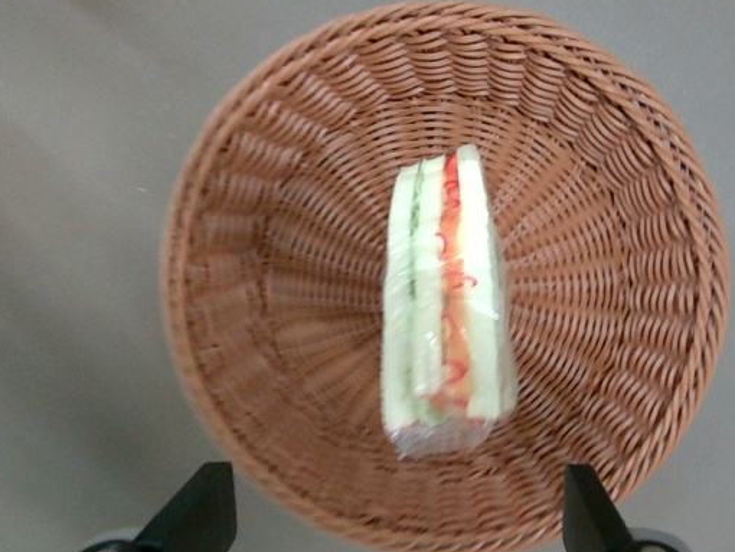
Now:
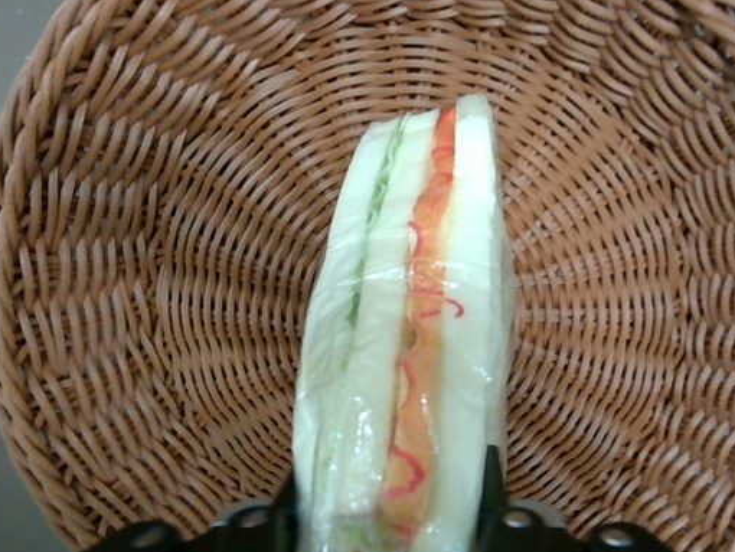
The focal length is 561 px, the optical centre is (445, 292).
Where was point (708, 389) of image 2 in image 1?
[644, 331]
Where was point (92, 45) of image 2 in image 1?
[231, 134]
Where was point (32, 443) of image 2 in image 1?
[201, 388]
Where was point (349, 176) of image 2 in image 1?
[393, 206]
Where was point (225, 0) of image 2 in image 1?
[308, 97]
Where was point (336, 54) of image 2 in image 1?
[378, 121]
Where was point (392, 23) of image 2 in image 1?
[414, 98]
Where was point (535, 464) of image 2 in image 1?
[531, 392]
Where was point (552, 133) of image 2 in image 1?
[525, 164]
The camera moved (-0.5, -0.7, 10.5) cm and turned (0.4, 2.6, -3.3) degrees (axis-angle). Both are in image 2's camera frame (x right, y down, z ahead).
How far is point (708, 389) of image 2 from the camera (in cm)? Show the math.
Match in image 1: (644, 331)
Lens distortion: small
Without the rotation = (644, 331) rotated by (-0.4, -2.6, 3.3) degrees = (613, 345)
Shift in x = 613 - 708 = -95 px
Pixels from centre = 613 - 445 = 168 px
Depth = (focal length * move right - pixels from centre * move ahead) / shift = (561 * (-0.5) - 168 * 10.5) / (-95) = (-280.5 - 1764) / (-95) = -2044.5 / (-95) = 21.5 cm
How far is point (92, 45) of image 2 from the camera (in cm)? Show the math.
Match in image 1: (231, 134)
Lens distortion: small
Without the rotation = (231, 134) rotated by (-0.4, -2.6, 3.3) degrees = (211, 122)
Shift in x = 211 - 92 = 119 px
Pixels from centre = 211 - 445 = -234 px
Depth = (focal length * move right - pixels from centre * move ahead) / shift = (561 * (-0.5) - (-234) * 10.5) / 119 = (-280.5 - (-2457)) / 119 = 2176.5 / 119 = 18.3 cm
